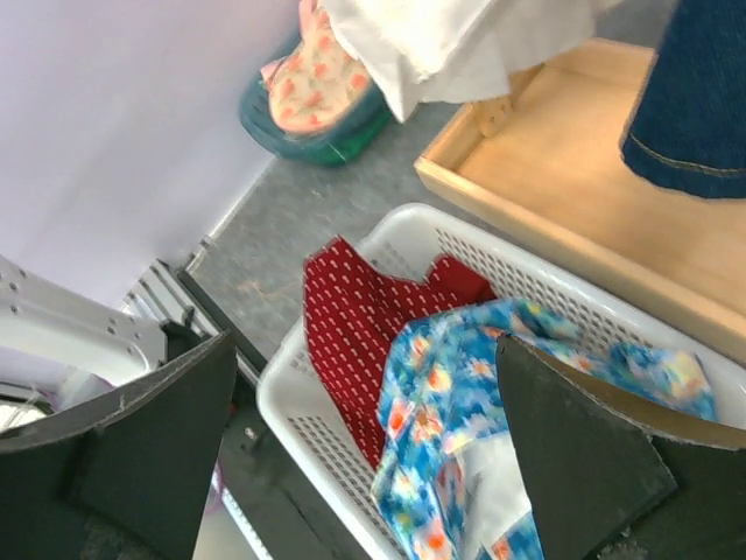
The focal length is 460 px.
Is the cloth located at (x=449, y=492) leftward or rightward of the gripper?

Right for the cloth located at (x=449, y=492).

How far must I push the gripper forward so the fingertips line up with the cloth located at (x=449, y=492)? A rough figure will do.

Something like 1 cm.

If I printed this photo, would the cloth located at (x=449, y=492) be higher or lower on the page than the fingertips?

In the photo, the cloth located at (x=449, y=492) appears lower than the fingertips.

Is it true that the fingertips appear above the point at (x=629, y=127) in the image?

No.

